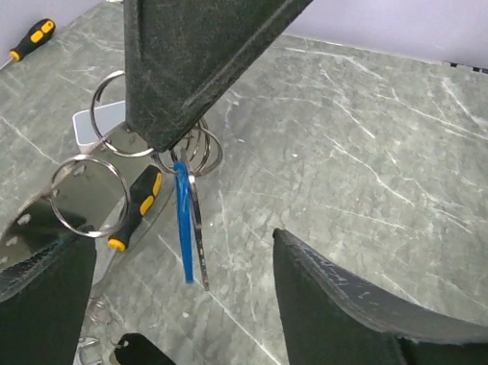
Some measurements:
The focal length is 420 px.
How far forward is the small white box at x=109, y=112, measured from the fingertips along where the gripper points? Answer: About 32.1 centimeters along the axis.
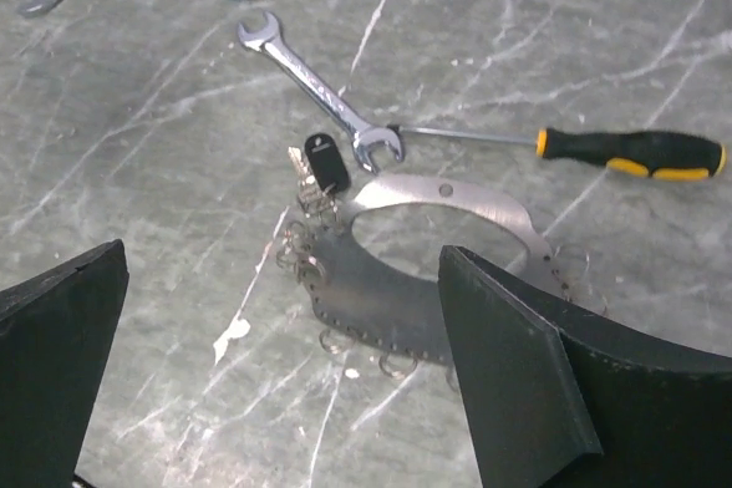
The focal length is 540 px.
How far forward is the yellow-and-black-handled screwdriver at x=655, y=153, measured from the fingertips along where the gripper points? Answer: About 14.0 centimeters along the axis.
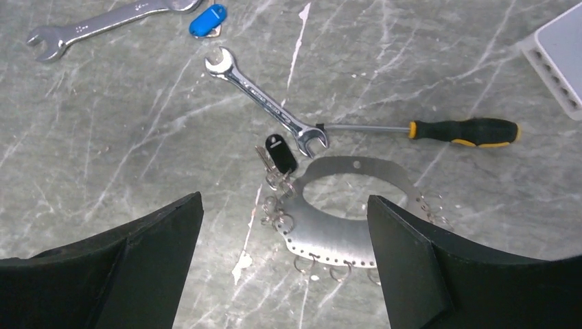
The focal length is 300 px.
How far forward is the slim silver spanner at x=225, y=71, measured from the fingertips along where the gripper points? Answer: About 21.6 centimeters along the axis.
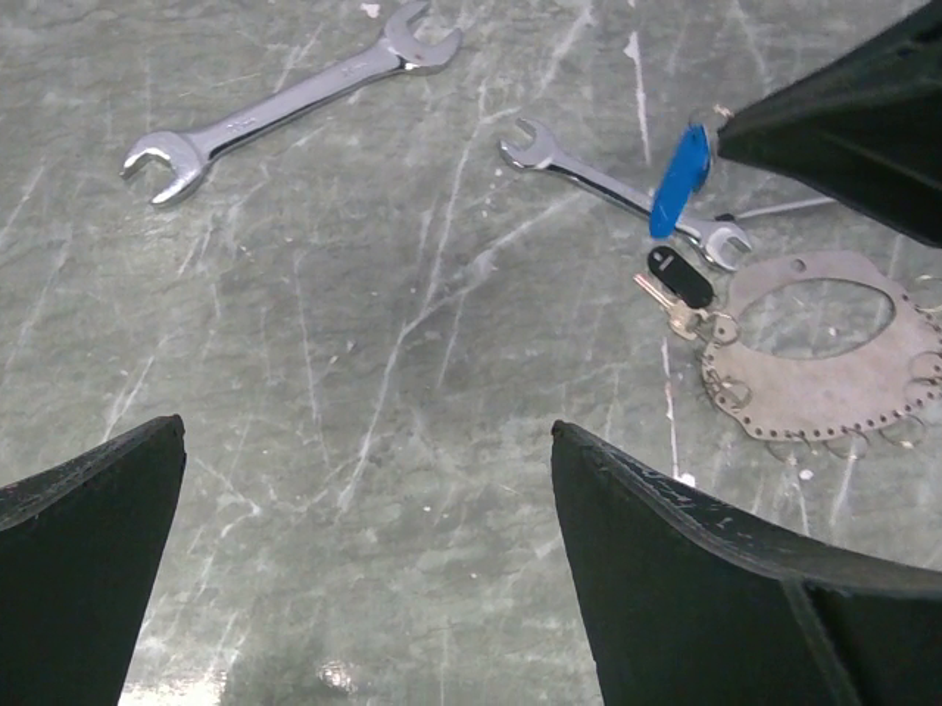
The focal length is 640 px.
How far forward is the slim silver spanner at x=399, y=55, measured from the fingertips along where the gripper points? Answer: About 31.8 centimeters along the axis.
